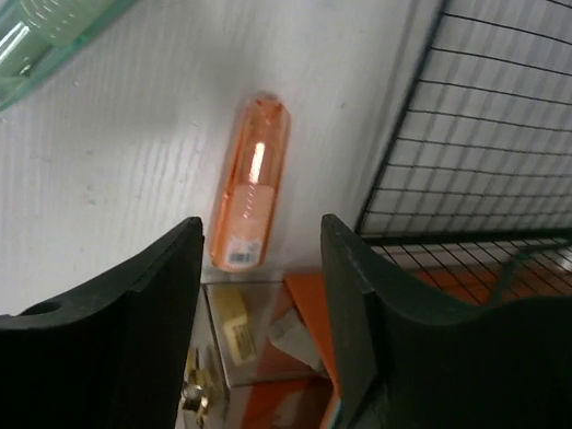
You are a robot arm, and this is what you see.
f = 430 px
<question>Seen from the reverse side of a transparent slide of this photo, which side of the orange tube seen at (249, 183) is the green tube seen at (54, 10) on: right or left?</question>
<answer>Right</answer>
<question>Plotting raw top-origin pixel (x, y) centers on a standard y-up chart, which point sits nearer the chart's bottom, the orange tube seen at (249, 183) or the green tube seen at (54, 10)?</question>
<answer>The green tube</answer>
<question>If someone at the camera is told to take the rightmost of the two, which do they pick, the green tube seen at (54, 10) or the orange tube seen at (249, 183)?</question>
<answer>The orange tube</answer>
